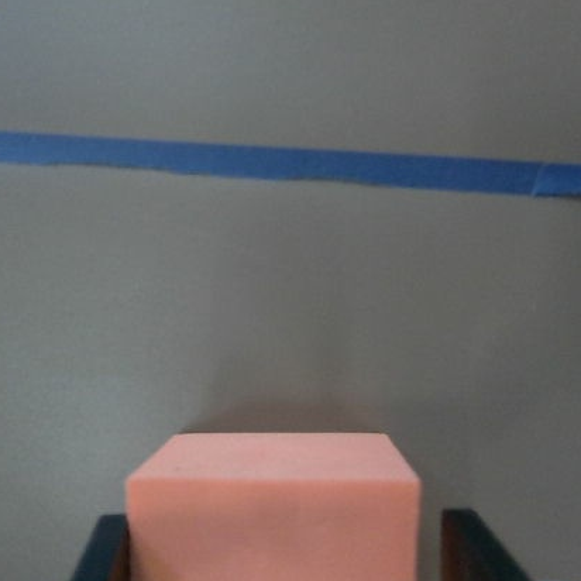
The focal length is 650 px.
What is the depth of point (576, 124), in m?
0.186
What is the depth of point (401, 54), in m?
0.192
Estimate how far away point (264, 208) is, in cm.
19.5
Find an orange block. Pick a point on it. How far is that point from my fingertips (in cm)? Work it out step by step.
Where the fingertips would meet: at (284, 539), depth ≈ 16.0 cm
Orange block: at (268, 535), depth ≈ 14.2 cm
Forward = object depth - fingertip depth = 14.2 - 16.0 = -1.8 cm
Right of the fingertips ≈ -0.5 cm
Down from the fingertips ≈ -0.8 cm
Total distance = sqrt(forward^2 + right^2 + down^2) = sqrt((-1.8)^2 + (-0.5)^2 + (-0.8)^2) = 2.0 cm
